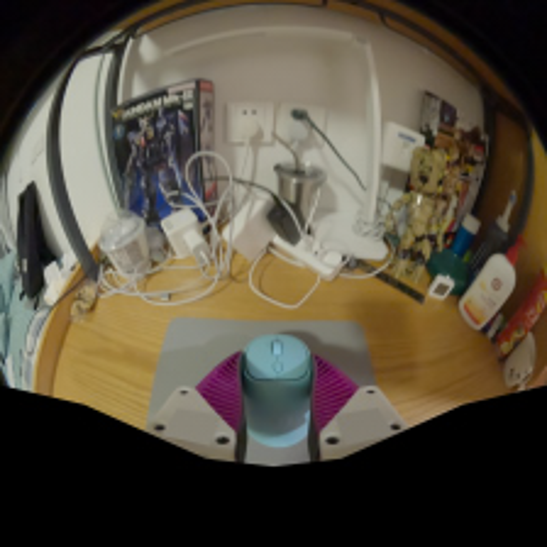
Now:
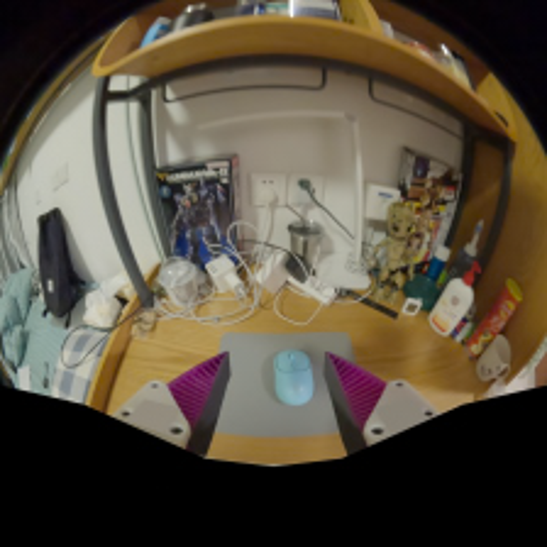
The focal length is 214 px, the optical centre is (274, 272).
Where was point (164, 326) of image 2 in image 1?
[105, 304]
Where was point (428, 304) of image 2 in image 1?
[460, 286]
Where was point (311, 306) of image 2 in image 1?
[305, 280]
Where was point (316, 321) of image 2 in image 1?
[313, 302]
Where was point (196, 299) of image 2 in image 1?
[145, 267]
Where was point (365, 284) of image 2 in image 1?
[380, 253]
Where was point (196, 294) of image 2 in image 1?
[146, 260]
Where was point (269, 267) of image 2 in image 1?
[243, 219]
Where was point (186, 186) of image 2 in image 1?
[142, 120]
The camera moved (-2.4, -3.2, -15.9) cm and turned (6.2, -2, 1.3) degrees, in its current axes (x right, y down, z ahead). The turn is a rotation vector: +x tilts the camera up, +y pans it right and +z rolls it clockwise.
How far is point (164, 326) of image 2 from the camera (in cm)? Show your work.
Same point in image 1: (105, 304)
Lens distortion: too large to triangulate
Depth ~ 43.7 cm
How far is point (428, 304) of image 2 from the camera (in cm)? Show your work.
Same point in image 1: (460, 286)
Lens distortion: too large to triangulate
Depth ~ 43.9 cm
